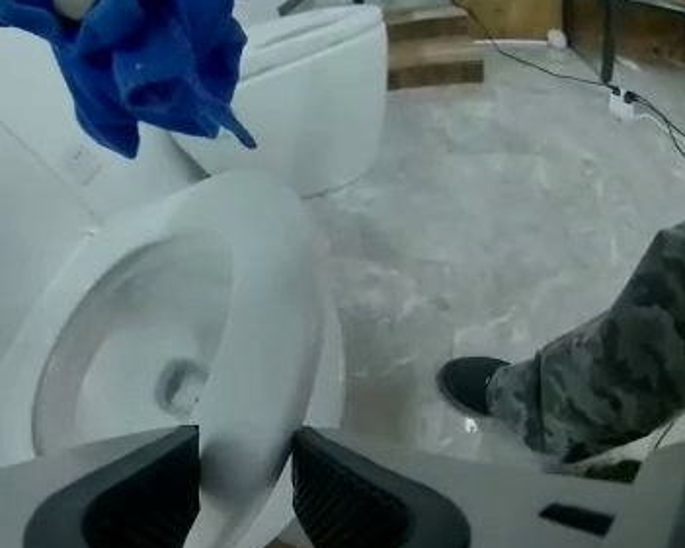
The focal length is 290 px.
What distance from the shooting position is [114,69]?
0.09 m

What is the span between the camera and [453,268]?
2.320ft

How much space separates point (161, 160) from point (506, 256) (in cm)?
100.1

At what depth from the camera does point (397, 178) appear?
0.91m

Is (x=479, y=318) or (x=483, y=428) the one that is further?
(x=479, y=318)

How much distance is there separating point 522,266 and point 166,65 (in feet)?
2.50

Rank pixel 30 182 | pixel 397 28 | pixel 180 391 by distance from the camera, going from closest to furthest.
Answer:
1. pixel 30 182
2. pixel 180 391
3. pixel 397 28

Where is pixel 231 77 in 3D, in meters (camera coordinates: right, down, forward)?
(-0.047, -0.094, 0.118)

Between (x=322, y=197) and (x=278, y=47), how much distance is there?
17.97 inches

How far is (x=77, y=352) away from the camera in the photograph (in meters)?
0.28

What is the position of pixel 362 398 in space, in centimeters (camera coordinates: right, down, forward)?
(4.6, 24.4, 57.1)

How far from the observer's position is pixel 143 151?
708 mm

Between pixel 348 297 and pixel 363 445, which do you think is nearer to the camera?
pixel 363 445

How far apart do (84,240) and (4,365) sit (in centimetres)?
21.4

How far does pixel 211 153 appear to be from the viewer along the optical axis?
779mm

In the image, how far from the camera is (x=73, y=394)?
268 mm

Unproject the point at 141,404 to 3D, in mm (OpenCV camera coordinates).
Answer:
(-299, 209, 360)

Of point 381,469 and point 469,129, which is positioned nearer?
point 381,469

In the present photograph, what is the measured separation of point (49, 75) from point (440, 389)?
44.00 inches

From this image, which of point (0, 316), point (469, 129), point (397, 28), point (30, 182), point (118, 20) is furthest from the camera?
point (397, 28)

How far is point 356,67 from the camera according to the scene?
64.5 centimetres

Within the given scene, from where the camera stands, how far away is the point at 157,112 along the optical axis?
0.11 metres

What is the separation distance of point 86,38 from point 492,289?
74.0cm
